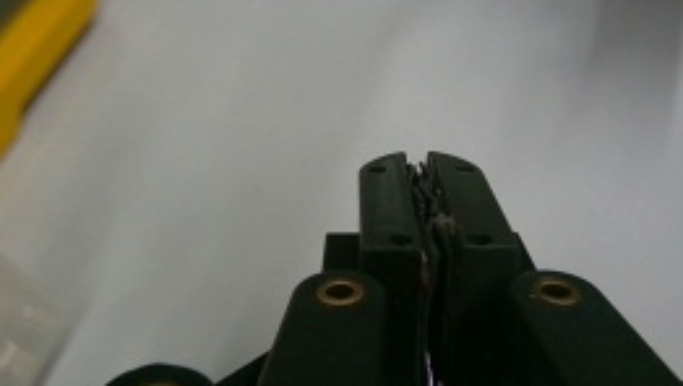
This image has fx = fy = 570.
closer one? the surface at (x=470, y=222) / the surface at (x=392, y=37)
Comparing the surface at (x=470, y=222) with the surface at (x=392, y=37), the nearer to the camera is the surface at (x=470, y=222).
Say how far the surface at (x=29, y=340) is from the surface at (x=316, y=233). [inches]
The segment joining the surface at (x=29, y=340) and the surface at (x=316, y=233) has a length of 4 inches.
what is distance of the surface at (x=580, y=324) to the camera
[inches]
The camera is separated from the surface at (x=580, y=324) by 3 inches.
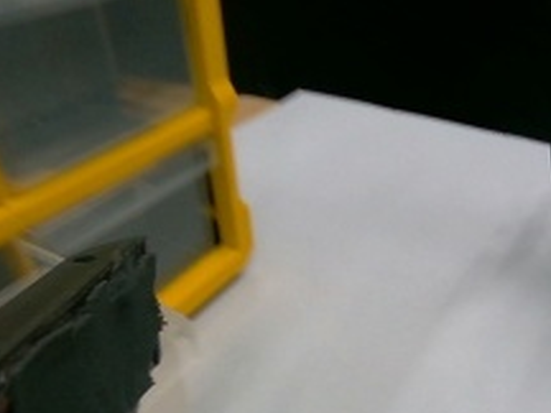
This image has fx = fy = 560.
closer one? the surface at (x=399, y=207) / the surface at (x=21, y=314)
Comparing the surface at (x=399, y=207) with the surface at (x=21, y=314), the nearer to the camera is the surface at (x=21, y=314).
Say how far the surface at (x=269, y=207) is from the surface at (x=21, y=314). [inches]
The segment joining the surface at (x=269, y=207) and the surface at (x=21, y=314) has a length of 15 inches.
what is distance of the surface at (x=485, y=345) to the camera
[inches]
The camera is separated from the surface at (x=485, y=345) by 12 inches.
